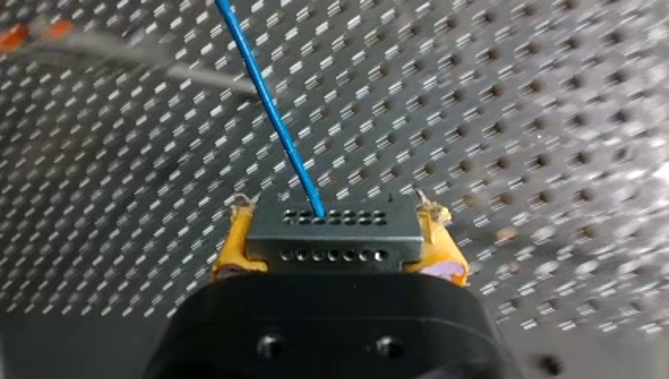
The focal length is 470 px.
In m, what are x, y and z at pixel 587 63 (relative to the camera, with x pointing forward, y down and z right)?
(0.256, -0.074, 0.135)

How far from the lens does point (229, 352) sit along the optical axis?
71mm

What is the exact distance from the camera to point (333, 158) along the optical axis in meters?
0.30

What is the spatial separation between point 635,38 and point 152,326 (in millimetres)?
360

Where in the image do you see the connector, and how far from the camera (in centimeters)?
(332, 229), 11.2 centimeters

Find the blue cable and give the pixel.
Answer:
[272,119]

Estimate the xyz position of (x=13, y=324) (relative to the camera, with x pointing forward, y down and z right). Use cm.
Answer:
(39.9, 10.2, -27.1)

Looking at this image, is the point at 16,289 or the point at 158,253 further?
the point at 16,289

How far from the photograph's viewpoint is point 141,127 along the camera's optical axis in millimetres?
349

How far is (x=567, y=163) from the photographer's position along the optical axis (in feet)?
0.87

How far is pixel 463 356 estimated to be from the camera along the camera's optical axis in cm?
7.0

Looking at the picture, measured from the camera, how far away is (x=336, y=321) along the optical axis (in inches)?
3.02

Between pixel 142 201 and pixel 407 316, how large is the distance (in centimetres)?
31.7

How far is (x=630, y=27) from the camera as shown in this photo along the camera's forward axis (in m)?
0.25

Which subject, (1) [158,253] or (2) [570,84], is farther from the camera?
(1) [158,253]

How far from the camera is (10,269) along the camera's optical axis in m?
0.39

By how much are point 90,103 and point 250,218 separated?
0.29 meters

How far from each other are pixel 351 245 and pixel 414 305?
3.2cm
